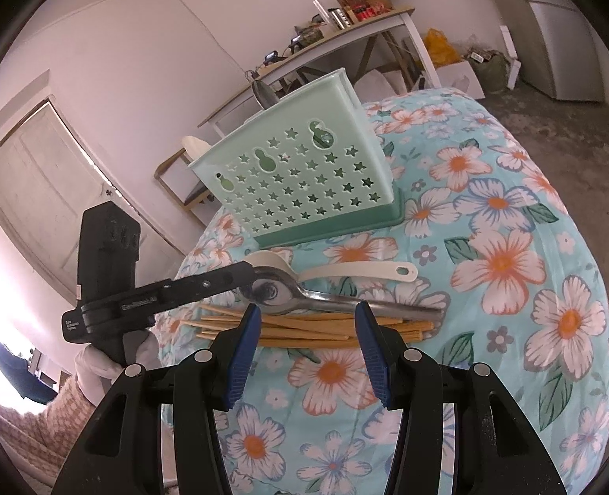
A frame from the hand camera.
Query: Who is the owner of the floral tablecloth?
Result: Cannot be determined from the photo.
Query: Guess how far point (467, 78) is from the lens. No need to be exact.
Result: 80cm
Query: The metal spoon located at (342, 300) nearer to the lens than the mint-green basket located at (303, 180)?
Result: yes
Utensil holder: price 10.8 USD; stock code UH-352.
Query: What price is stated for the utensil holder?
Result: 10.8 USD
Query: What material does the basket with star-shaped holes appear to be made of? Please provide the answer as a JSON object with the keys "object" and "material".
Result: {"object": "basket", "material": "plastic"}
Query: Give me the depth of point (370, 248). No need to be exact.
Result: 20cm
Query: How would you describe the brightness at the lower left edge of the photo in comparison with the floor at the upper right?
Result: The lower left edge is very bright, whereas the floor at the upper right is considerably darker.
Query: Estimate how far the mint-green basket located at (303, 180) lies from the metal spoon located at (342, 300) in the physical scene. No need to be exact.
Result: 11cm
